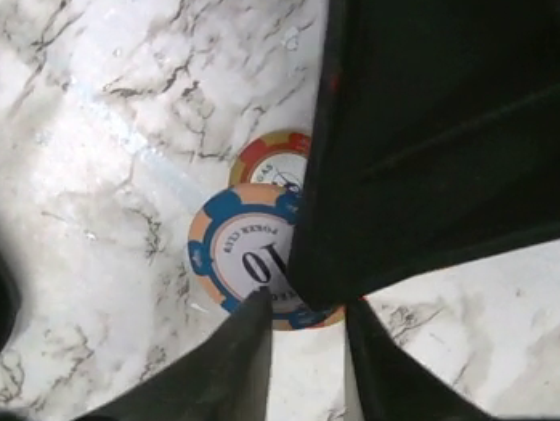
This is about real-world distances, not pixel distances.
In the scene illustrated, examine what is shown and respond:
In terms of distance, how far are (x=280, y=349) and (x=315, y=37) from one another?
116mm

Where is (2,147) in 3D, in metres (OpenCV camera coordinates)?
(-0.094, -0.021, 0.222)

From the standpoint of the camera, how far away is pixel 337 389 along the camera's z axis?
0.809 ft

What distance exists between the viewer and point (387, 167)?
0.118 meters

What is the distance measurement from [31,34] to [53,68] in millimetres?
12

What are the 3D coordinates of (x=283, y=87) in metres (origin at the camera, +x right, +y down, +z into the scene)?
(0.001, -0.041, 0.214)

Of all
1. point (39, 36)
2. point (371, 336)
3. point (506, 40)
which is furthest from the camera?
point (39, 36)

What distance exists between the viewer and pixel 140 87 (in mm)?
215

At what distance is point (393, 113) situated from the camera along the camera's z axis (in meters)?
0.113

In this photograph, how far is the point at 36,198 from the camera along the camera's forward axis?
227mm

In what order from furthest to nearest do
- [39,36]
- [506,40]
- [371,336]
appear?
[39,36] → [371,336] → [506,40]

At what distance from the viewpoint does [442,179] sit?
0.116 metres

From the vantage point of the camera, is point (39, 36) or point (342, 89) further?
point (39, 36)

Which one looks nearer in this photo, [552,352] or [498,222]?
[498,222]

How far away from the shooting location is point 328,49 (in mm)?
106

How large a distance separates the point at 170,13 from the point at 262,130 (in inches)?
1.87

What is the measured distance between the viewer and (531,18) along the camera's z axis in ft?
0.317

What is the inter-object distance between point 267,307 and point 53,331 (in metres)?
0.129

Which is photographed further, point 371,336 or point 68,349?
point 68,349

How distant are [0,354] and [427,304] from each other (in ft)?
0.534

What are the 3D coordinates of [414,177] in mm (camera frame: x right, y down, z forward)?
(26, -6, 118)

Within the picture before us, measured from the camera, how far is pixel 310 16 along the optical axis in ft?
0.681

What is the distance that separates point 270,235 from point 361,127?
3.8 cm
